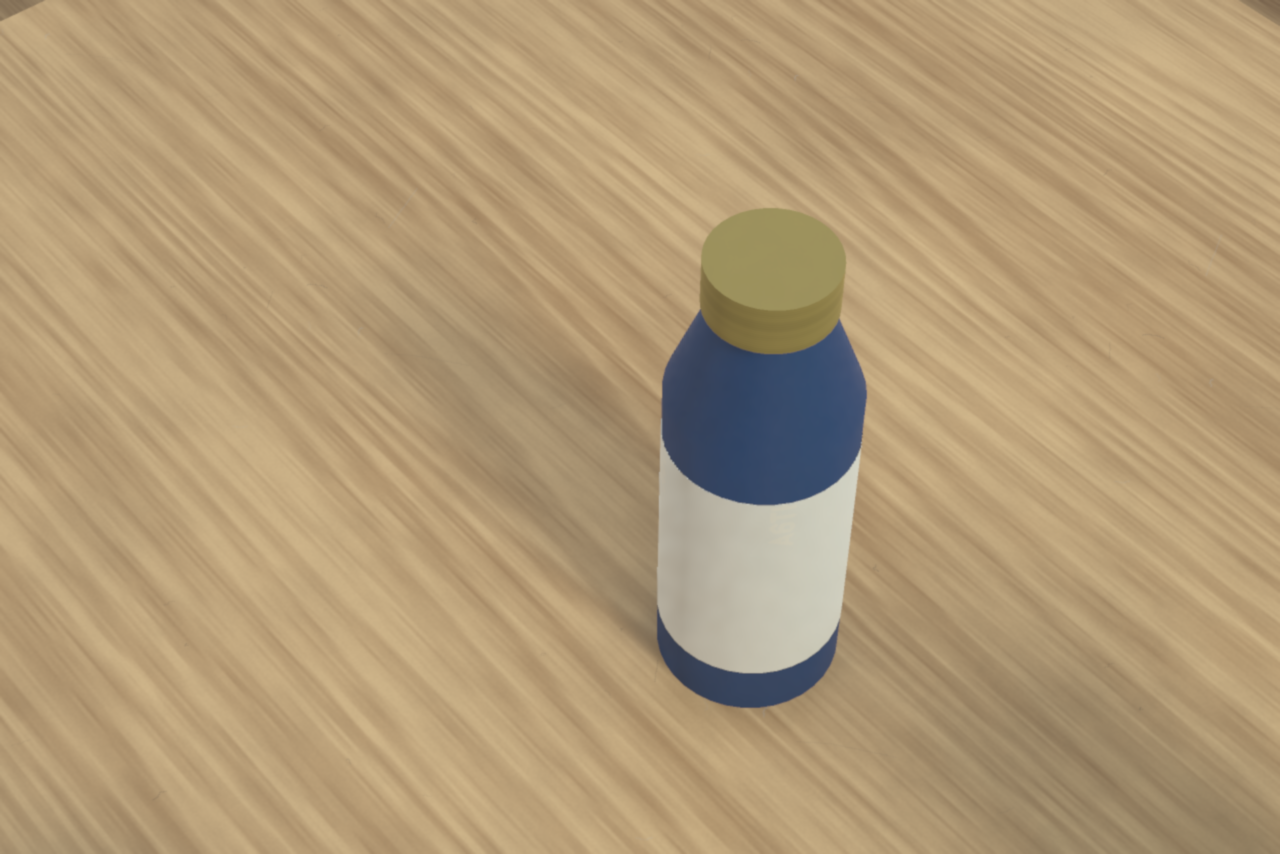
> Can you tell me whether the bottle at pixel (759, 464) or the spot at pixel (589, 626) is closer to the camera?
the bottle at pixel (759, 464)
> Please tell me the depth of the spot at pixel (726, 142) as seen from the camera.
69.6 cm
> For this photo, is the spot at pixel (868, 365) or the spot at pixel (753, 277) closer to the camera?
the spot at pixel (753, 277)
